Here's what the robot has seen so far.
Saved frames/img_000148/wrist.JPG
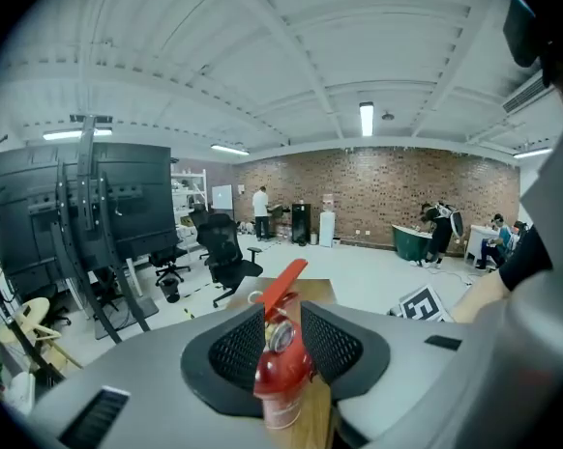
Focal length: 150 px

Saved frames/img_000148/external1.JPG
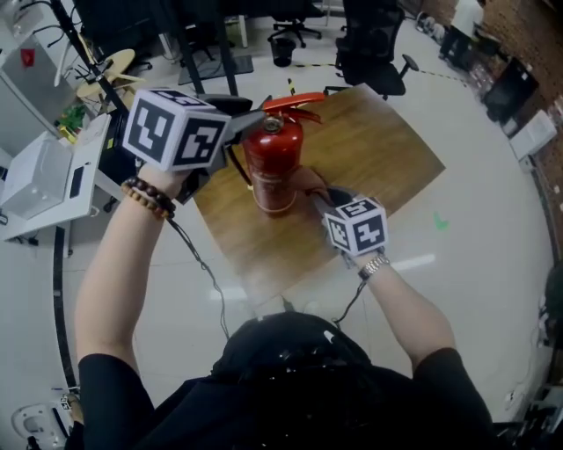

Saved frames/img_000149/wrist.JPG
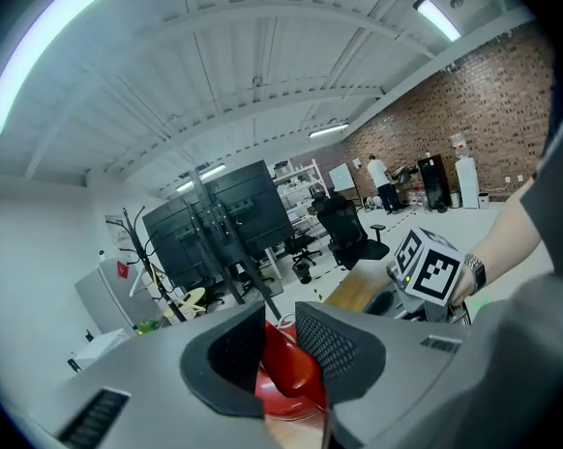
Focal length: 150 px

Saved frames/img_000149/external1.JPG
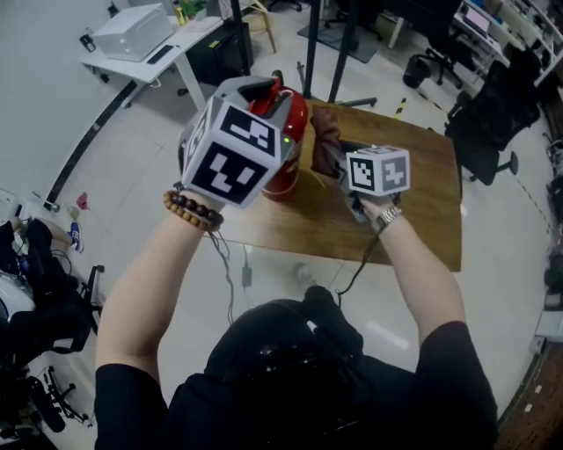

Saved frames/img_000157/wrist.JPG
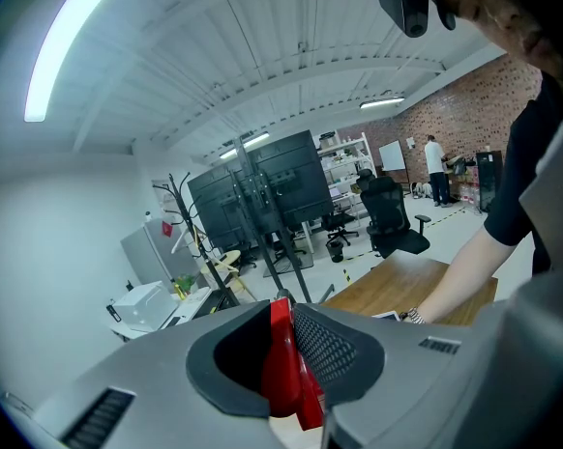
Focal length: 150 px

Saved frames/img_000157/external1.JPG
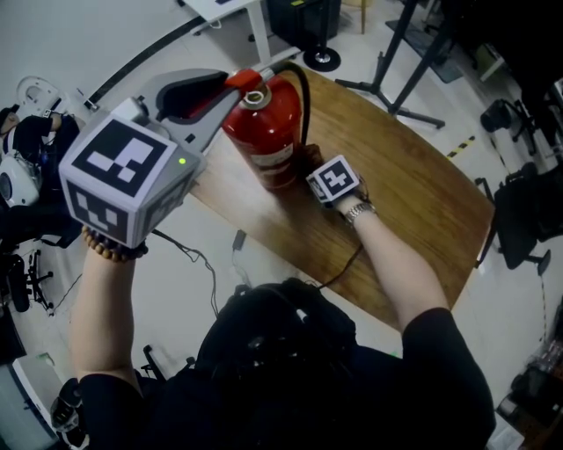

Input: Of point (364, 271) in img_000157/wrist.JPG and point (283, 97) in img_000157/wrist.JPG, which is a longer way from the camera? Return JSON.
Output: {"estimate": "point (283, 97) in img_000157/wrist.JPG"}
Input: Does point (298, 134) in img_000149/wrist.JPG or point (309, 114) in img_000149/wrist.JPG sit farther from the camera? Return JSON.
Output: {"estimate": "point (298, 134) in img_000149/wrist.JPG"}
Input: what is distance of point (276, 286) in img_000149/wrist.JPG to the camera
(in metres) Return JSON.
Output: {"estimate_m": 1.26}
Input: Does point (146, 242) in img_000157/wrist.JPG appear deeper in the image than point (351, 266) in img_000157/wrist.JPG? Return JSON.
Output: {"estimate": false}
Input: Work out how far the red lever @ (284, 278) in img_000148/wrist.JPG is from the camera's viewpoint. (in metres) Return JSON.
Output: {"estimate_m": 0.18}
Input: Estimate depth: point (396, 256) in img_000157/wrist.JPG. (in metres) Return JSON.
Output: {"estimate_m": 0.71}
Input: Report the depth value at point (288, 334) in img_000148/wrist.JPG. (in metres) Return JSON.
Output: {"estimate_m": 0.14}
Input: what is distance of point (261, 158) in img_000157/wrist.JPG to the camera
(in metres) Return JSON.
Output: {"estimate_m": 1.11}
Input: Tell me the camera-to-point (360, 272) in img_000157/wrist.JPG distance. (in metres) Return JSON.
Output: {"estimate_m": 1.67}
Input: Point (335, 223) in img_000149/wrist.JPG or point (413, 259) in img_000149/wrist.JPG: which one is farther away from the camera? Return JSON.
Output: {"estimate": "point (335, 223) in img_000149/wrist.JPG"}
